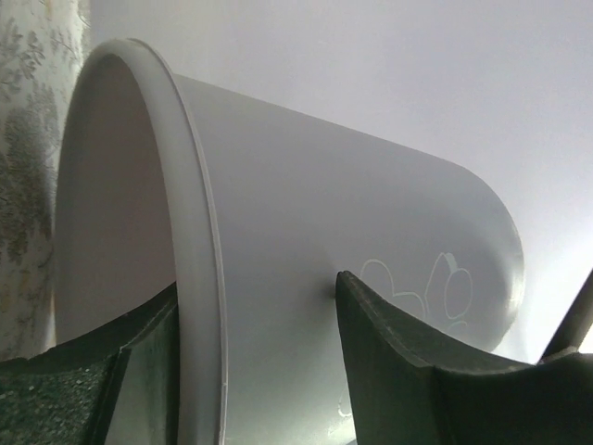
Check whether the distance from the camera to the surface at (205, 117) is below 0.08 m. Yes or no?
No
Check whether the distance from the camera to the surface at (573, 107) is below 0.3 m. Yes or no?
No
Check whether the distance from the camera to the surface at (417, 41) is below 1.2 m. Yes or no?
Yes
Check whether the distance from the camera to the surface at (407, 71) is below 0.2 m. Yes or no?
No
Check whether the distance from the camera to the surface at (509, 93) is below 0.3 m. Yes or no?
No
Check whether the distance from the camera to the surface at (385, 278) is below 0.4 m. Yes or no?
Yes
